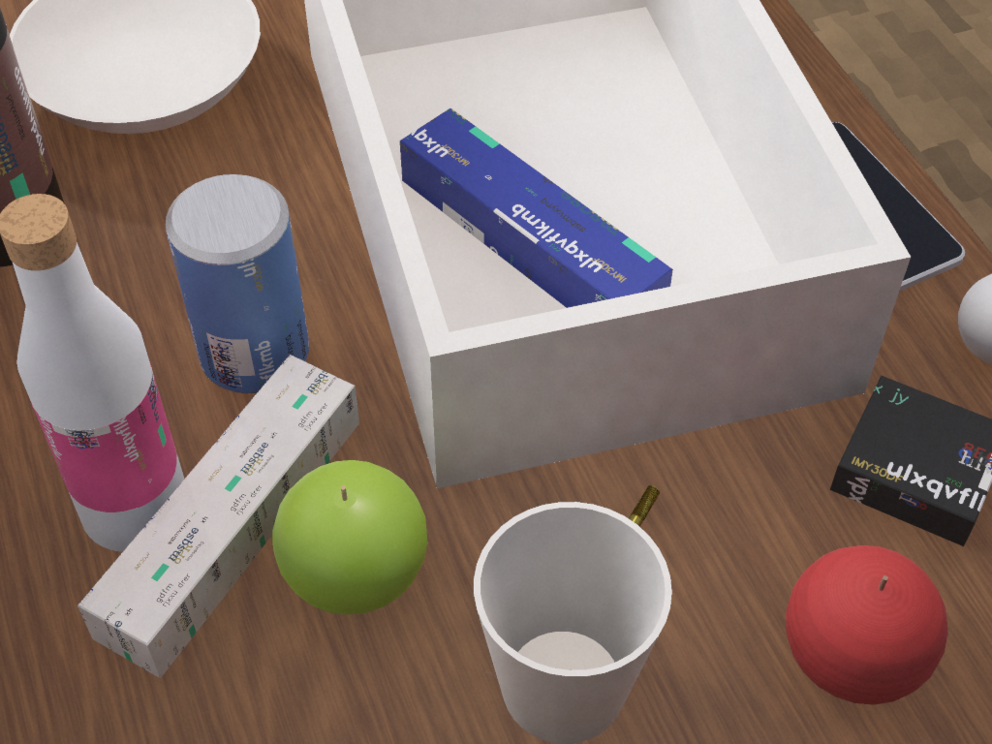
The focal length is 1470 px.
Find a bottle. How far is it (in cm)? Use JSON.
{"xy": [88, 379], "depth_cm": 68.9}
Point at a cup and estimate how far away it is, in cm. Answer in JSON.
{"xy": [570, 615], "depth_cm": 76.0}
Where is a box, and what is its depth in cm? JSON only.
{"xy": [525, 215], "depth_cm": 90.2}
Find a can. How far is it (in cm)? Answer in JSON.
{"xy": [238, 279], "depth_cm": 78.5}
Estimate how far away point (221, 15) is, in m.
1.04
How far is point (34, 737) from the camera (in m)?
0.74
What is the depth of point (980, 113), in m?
2.13
